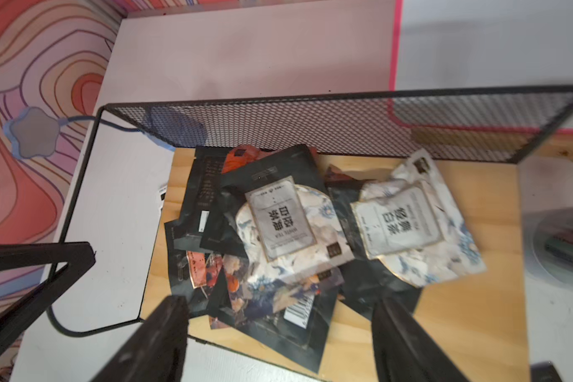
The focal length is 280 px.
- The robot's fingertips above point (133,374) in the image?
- yes
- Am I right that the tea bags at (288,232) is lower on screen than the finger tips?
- no
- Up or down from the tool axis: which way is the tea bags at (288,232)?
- down
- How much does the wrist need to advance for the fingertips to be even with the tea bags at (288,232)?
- 93mm
